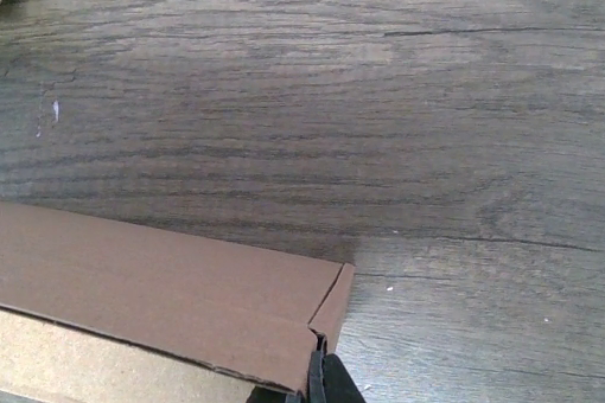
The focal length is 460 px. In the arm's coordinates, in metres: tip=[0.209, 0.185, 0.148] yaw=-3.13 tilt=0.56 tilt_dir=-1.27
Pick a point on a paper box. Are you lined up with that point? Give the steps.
Paper box: pixel (147, 327)
Where the gripper would land: (304, 382)
Error right in the image ≈ -0.034 m
Error up in the image ≈ 0.010 m
Image right, in the arm's axes = (cos(yaw), sin(yaw)) = (cos(-3.13), sin(-3.13)) = (-1.000, -0.012)
Image up, in the arm's axes = (-sin(yaw), cos(yaw)) = (0.012, -1.000)
Move = error right × image right + error up × image up = -0.034 × (-1.000, -0.012) + 0.010 × (0.012, -1.000) = (0.034, -0.010) m
Target = tip + move = (0.209, 0.185) + (0.034, -0.010) = (0.243, 0.175) m
Distance to move = √(0.034² + (-0.010)²) = 0.035 m
Lined up (within 0.02 m)? 0.035 ≥ 0.02, so no
